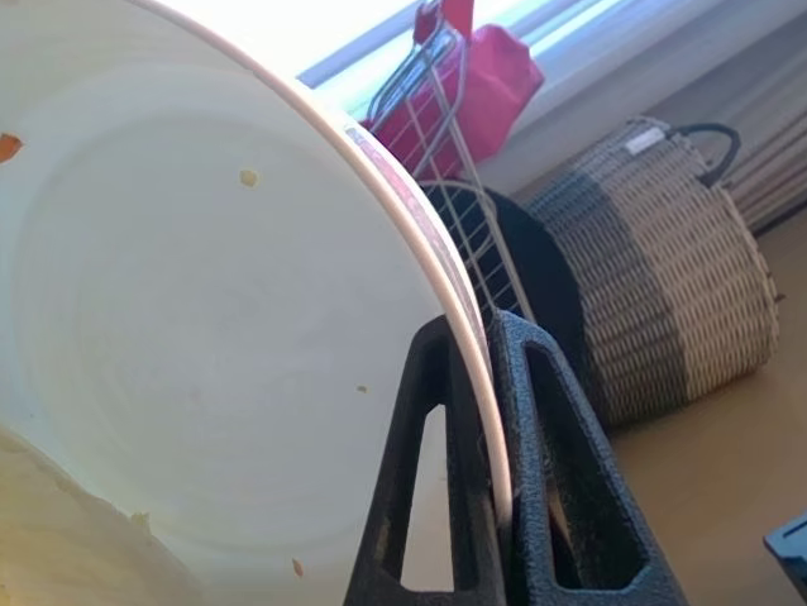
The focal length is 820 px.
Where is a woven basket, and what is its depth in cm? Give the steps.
Location: (636, 213)
Edges: (618, 130), (704, 393)
Size in the image = √((704 − 618)² + (393 − 130)²) = 277 px
Real size ≈ 39.6 cm
Depth = focal length × real size / size in the image = 820 × 39.6 / 277 = 117.2 cm
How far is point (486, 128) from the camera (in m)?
1.003
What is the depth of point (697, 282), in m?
1.086
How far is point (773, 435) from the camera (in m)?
1.079
